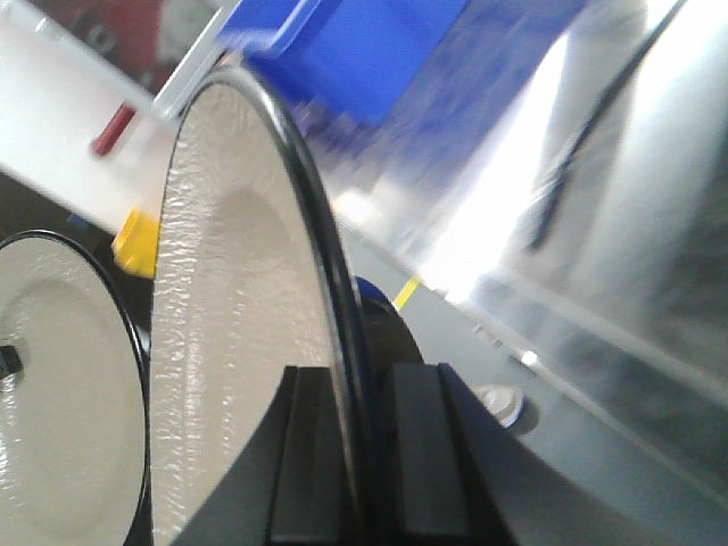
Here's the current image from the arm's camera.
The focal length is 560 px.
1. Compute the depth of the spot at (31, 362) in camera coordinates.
Approximately 14.5 inches.
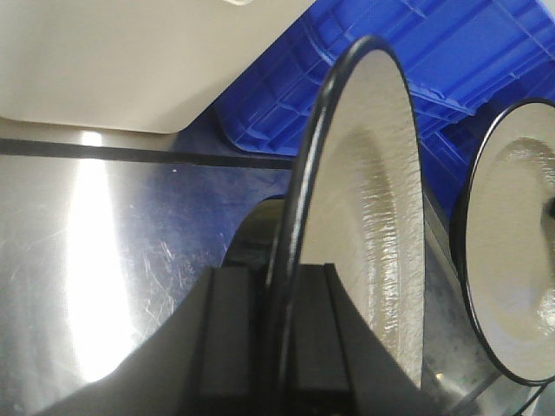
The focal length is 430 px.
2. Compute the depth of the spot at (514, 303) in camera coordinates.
Approximately 15.0 inches.
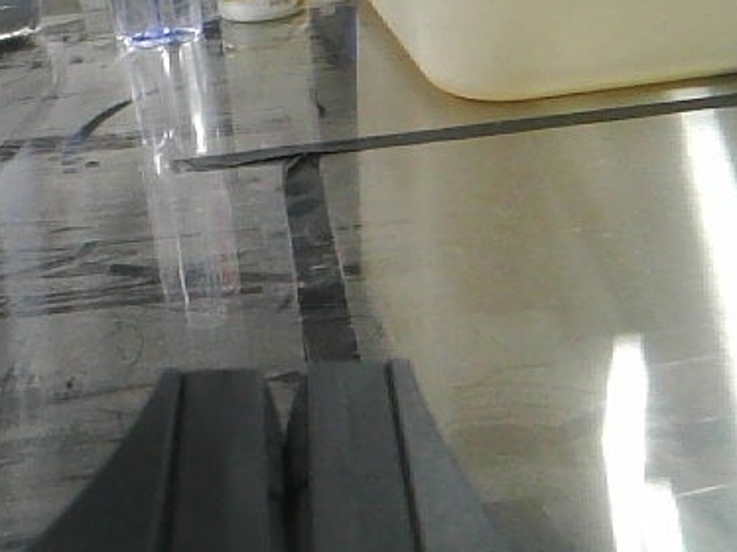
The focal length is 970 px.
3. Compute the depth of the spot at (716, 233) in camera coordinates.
Approximately 13.7 inches.
